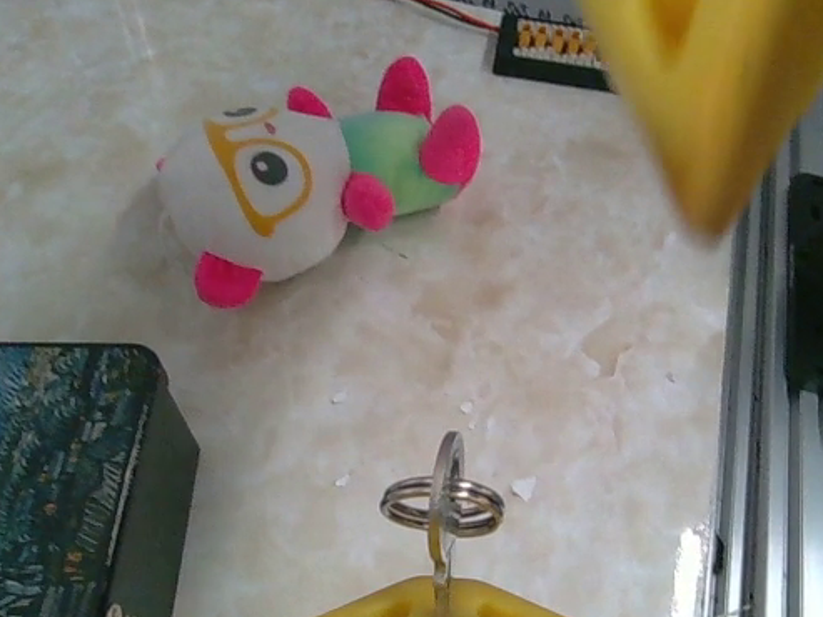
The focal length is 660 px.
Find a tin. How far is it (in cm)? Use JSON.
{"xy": [15, 521], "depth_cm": 24.2}
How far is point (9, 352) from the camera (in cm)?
27.9
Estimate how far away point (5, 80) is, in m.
0.511
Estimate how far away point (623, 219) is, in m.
0.469
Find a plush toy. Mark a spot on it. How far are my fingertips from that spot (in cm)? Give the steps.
Where the fingertips would meet: at (443, 613), depth ≈ 9.4 cm
Plush toy: at (307, 159), depth ≈ 37.5 cm
Ahead = object depth - fingertip depth = 37.5 - 9.4 = 28.1 cm
Right of the fingertips ≈ -7.5 cm
Down from the fingertips ≈ -15.7 cm
Straight-line distance = √(ahead² + right² + down²) = √(28.1² + (-7.5)² + (-15.7)²) = 33.1 cm
